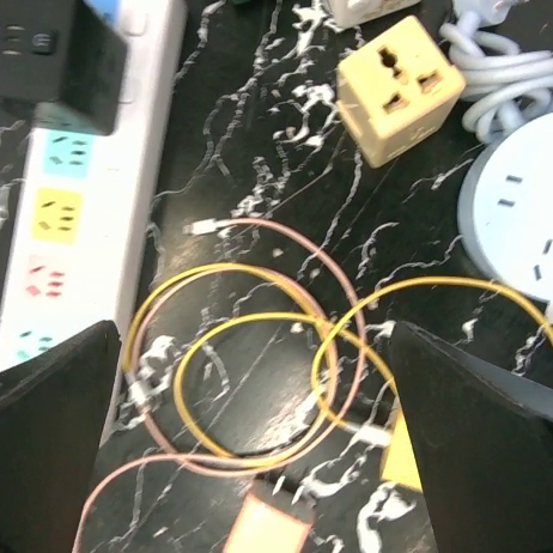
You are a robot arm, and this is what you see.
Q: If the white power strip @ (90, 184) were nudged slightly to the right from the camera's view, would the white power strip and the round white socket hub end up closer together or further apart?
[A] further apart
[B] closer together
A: [B] closer together
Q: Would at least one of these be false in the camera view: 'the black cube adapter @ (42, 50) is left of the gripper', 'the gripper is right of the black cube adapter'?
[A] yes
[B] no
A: [B] no
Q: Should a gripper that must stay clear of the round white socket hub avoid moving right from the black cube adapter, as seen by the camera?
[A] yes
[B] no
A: [A] yes
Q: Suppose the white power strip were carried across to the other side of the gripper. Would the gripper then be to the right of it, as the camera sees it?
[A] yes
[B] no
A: [B] no
